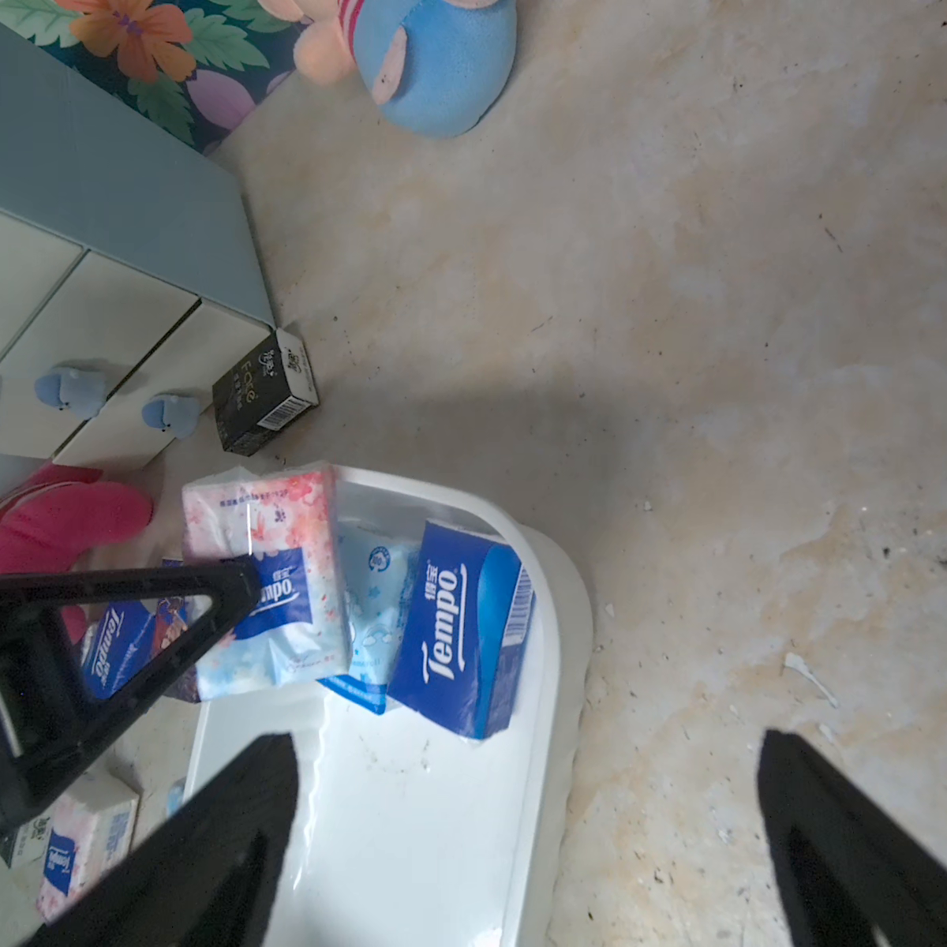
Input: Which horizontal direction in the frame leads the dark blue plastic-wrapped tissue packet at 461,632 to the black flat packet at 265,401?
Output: left
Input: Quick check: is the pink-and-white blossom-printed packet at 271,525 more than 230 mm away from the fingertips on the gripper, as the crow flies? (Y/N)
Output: N
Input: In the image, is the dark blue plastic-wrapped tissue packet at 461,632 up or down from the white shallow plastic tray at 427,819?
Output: up
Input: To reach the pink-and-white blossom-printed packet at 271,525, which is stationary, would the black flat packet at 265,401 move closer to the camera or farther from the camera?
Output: closer
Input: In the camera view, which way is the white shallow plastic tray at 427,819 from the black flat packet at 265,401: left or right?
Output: right
